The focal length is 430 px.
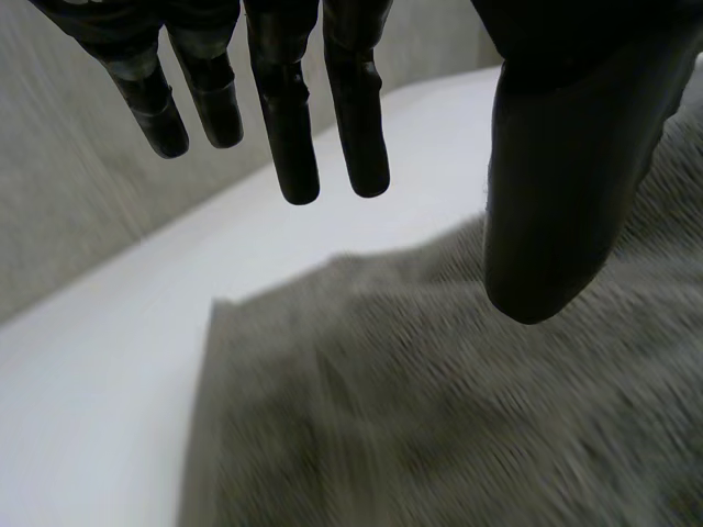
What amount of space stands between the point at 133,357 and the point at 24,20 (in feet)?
1.474

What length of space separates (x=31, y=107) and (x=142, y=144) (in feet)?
0.430

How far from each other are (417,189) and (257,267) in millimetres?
170

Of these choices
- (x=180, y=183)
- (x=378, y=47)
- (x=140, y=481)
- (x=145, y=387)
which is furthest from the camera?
(x=378, y=47)

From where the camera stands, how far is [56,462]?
26.4 cm

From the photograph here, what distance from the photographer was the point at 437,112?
660 millimetres

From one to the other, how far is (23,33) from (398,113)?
1.733 feet

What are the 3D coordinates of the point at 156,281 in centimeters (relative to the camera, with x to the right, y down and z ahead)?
(-21.0, 1.5, 46.0)

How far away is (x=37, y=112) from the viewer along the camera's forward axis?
522 mm

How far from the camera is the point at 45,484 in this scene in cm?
25.0

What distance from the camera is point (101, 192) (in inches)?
22.90

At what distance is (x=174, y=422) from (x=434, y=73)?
3.434ft

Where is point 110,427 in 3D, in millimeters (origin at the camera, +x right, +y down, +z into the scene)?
(-157, 104, 277)

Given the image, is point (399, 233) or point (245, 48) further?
point (245, 48)

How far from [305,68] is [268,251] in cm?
52.0

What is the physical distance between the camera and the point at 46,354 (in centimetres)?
40.5

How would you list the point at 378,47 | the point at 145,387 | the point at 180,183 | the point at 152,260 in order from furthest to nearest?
1. the point at 378,47
2. the point at 180,183
3. the point at 152,260
4. the point at 145,387

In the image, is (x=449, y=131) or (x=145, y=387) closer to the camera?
(x=145, y=387)

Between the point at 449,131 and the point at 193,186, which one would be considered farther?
the point at 193,186

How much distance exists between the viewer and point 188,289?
16.22 inches

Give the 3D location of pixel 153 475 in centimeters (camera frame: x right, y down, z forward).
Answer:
(-10.6, 11.1, 22.8)

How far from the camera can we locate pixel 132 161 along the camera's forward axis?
605 millimetres

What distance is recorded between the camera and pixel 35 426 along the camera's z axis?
0.307m
